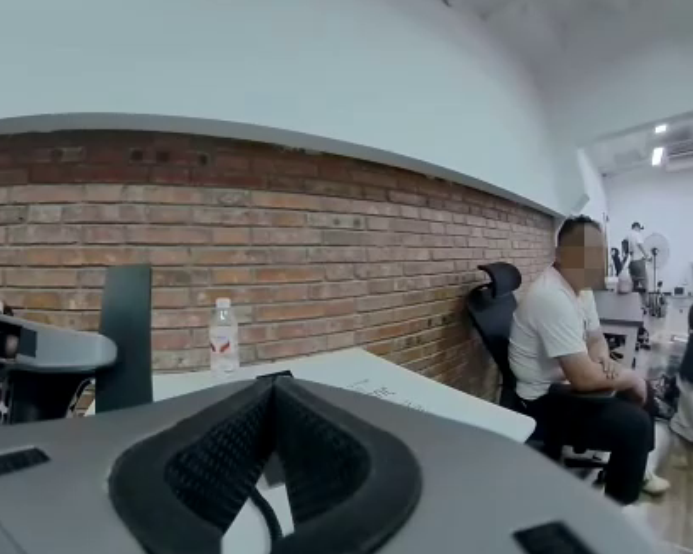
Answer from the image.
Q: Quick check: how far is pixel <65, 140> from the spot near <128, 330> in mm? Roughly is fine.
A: 753
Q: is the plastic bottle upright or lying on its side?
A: upright
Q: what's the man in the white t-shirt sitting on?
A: a black office chair
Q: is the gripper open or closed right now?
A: I can't tell for sure, since the two dark textured pieces at the bottom meet at the top but have a gap between them lower down.
